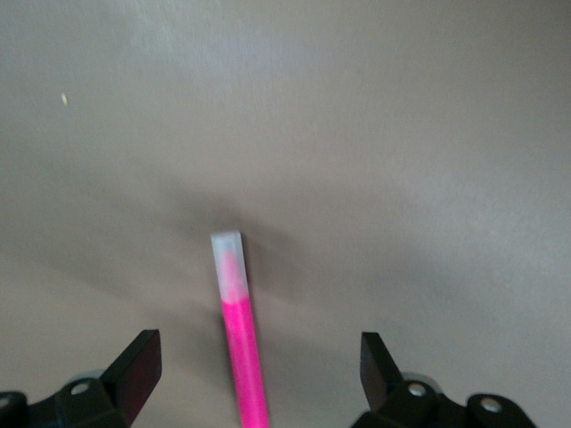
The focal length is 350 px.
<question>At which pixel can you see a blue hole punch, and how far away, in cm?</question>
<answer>I don't see any blue hole punch in this image.</answer>
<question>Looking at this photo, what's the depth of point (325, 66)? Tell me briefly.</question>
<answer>The image puts point (325, 66) at a depth of 16.4cm.</answer>
